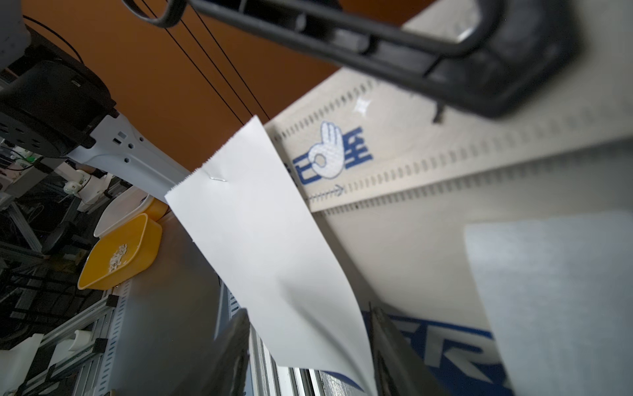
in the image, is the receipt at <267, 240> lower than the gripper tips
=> No.
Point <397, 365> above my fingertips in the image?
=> No.
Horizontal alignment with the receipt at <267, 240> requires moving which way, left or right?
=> Left, no doubt.
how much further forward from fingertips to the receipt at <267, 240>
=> It's 1.4cm.
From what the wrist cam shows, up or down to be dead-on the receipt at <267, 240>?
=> Up, in the image.
